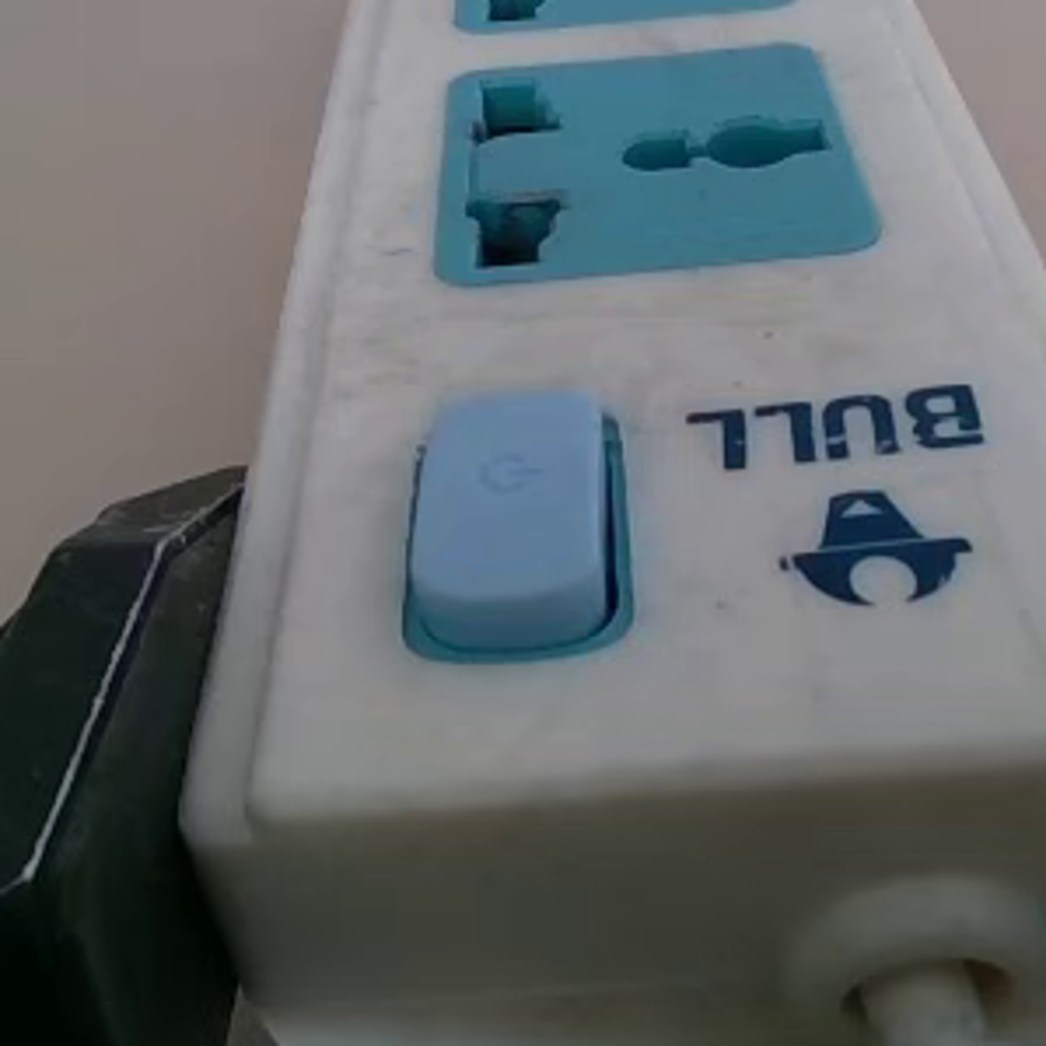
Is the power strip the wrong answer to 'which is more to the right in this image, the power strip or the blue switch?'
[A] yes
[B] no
[B] no

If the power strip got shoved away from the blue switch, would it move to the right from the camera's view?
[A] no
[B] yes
[B] yes

